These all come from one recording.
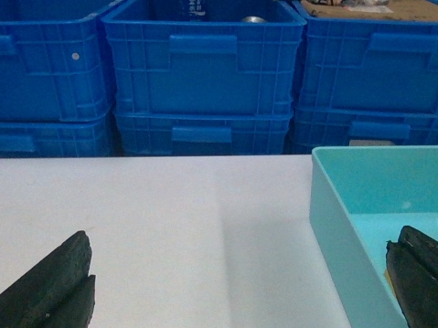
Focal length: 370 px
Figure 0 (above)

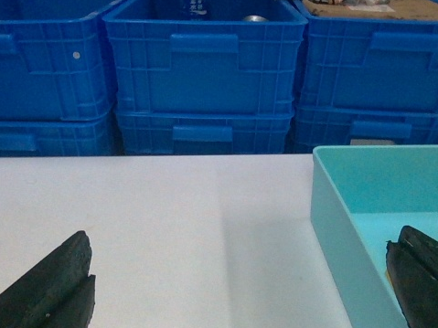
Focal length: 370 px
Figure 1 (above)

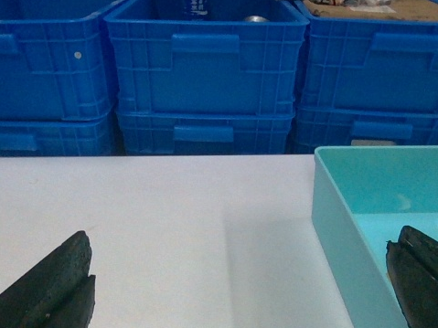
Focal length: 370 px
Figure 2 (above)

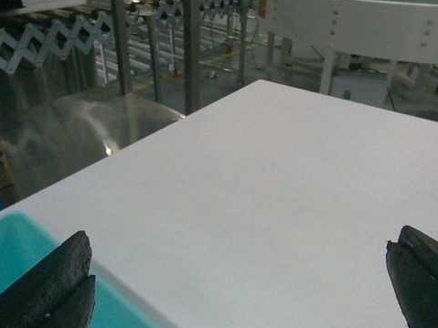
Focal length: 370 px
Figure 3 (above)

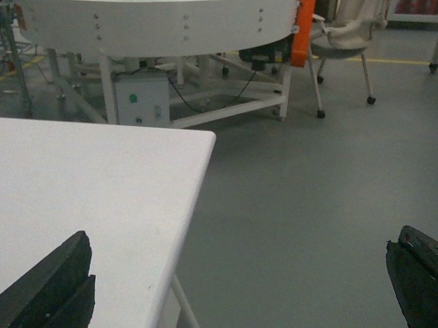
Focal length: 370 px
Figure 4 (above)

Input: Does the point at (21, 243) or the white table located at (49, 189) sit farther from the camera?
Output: My answer is the white table located at (49, 189).
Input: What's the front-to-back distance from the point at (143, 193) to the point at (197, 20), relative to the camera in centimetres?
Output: The point at (197, 20) is 102.4cm farther back.
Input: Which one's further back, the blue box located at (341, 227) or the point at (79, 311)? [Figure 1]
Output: That's the blue box located at (341, 227).
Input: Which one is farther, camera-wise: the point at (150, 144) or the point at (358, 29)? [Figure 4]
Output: Farther: the point at (358, 29)
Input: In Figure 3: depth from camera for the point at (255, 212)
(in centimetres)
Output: 50.9cm.
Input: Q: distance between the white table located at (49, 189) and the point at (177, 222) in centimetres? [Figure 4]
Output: About 20.9cm, straight-line.
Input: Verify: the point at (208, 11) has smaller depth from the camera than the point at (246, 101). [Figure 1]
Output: no
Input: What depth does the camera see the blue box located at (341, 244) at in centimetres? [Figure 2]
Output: Roughly 36.3cm from the viewpoint.
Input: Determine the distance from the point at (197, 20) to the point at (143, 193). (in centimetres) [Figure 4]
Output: The distance is about 121.7cm.
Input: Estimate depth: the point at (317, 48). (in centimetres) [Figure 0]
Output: That's 60.6cm.
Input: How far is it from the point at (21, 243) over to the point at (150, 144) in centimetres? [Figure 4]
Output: 27.2cm or so.
